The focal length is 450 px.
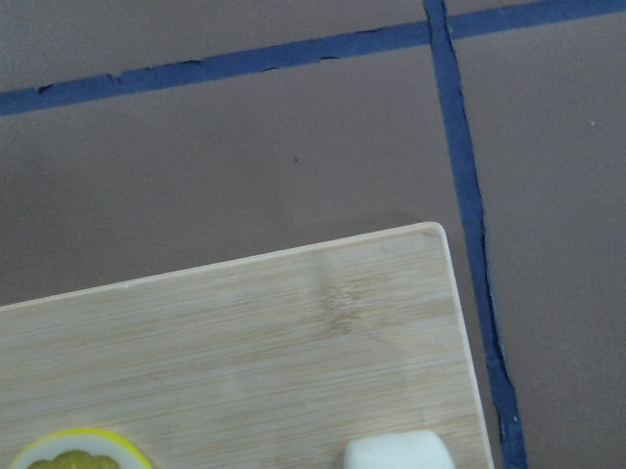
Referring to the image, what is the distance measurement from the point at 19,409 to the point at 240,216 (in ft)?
0.358

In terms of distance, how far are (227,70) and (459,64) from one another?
0.094 metres

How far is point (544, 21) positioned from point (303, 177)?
0.383ft

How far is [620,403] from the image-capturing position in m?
0.178

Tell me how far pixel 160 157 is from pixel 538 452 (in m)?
0.190

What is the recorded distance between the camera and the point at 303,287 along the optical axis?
169 millimetres

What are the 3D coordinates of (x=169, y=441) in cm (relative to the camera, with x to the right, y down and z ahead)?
(-5.3, 7.5, 16.7)

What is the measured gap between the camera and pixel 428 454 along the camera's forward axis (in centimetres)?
14.8

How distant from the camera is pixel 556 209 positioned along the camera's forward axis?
0.596 feet

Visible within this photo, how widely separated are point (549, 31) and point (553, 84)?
0.022m

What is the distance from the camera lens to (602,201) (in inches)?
7.14

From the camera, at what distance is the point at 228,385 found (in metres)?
0.168

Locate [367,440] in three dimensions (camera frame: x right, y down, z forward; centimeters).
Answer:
(1.9, 7.3, 16.4)

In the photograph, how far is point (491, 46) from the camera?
18.4 cm

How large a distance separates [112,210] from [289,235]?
72 millimetres

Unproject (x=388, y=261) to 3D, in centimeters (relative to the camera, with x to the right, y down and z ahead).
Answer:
(2.8, 0.9, 17.0)

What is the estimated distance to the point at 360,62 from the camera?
185 mm

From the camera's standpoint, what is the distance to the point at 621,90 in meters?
0.183
